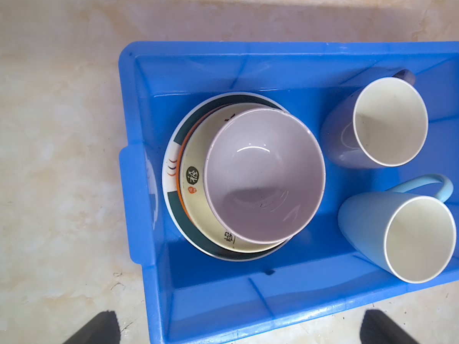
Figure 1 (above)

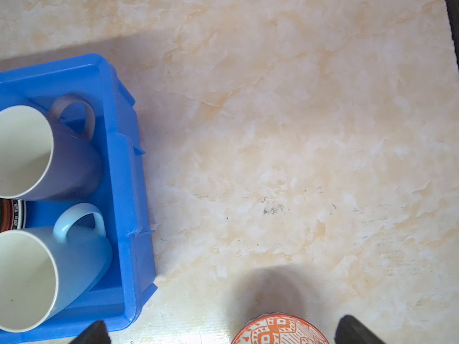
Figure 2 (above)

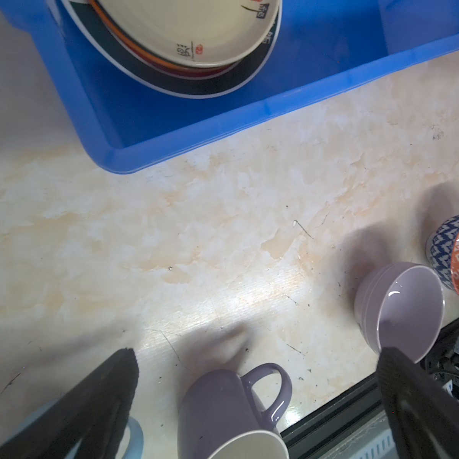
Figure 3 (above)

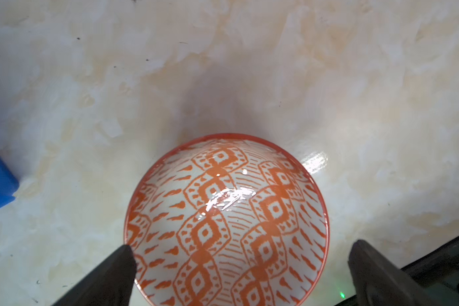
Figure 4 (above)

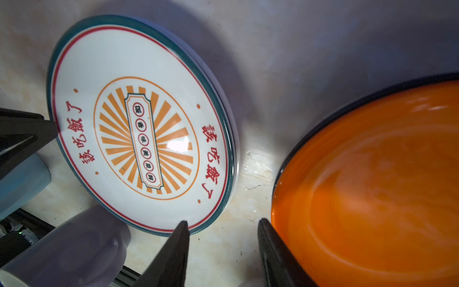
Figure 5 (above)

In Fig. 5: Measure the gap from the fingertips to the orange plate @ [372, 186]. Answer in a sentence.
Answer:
The separation between the fingertips and the orange plate @ [372, 186] measures 0.099 metres.
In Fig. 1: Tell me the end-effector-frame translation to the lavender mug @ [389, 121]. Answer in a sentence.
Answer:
The TCP reaches the lavender mug @ [389, 121] after a tool-frame translation of 0.191 metres to the right, 0.009 metres up and 0.250 metres forward.
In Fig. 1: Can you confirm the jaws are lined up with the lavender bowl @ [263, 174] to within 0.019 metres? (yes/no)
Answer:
no
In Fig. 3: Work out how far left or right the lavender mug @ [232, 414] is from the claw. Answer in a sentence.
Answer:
To line the gripper up with the lavender mug @ [232, 414], it needs to move 0.016 metres to the left.
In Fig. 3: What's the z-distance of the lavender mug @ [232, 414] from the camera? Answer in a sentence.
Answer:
The lavender mug @ [232, 414] has a depth from the camera of 0.218 metres.
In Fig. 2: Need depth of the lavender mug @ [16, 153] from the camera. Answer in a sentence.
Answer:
Measured from the camera, the lavender mug @ [16, 153] is 0.263 metres away.
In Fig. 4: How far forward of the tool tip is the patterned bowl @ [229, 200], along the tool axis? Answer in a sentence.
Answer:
The forward distance from the fingertips along the gripper's pointing direction to the patterned bowl @ [229, 200] is 0.070 metres.
